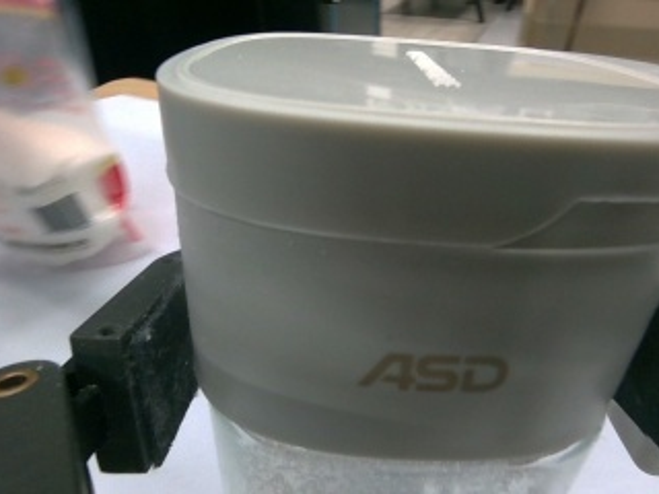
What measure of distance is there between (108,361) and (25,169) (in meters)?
0.214

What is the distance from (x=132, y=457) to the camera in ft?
0.242

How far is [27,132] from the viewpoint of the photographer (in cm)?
23.2

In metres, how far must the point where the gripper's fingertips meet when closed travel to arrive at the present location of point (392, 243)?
0.059

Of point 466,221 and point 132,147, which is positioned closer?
point 466,221

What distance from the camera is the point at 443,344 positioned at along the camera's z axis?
59mm

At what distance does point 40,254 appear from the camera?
27.6cm

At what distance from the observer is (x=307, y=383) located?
0.065m

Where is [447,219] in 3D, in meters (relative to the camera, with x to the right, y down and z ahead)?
(0.014, -0.003, 0.052)

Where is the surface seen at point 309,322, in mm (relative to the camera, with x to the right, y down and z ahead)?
(-3, 10, 61)

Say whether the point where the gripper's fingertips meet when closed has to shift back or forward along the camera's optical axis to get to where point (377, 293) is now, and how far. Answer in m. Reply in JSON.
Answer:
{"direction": "back", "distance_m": 0.054}

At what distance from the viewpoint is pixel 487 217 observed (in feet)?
0.169

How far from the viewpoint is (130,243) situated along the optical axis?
304 millimetres

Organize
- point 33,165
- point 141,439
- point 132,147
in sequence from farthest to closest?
point 132,147 → point 33,165 → point 141,439

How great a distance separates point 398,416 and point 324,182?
0.036 metres

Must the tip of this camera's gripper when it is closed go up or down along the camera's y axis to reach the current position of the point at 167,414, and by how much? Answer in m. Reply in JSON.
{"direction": "down", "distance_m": 0.021}

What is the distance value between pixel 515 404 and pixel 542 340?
1.1cm

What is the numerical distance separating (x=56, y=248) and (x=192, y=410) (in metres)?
0.139

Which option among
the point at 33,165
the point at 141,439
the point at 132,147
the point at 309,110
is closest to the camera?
the point at 309,110

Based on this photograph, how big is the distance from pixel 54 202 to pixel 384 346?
0.248 metres

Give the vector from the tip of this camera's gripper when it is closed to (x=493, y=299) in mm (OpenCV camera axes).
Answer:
(5, -2, -55)

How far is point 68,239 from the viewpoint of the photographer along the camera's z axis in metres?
0.266

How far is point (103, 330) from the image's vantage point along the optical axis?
0.072 meters

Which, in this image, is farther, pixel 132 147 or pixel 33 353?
pixel 132 147

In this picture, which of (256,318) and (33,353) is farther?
(33,353)

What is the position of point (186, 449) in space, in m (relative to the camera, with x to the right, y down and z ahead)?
(-0.060, 0.086, 0.191)

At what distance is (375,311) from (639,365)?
0.170ft
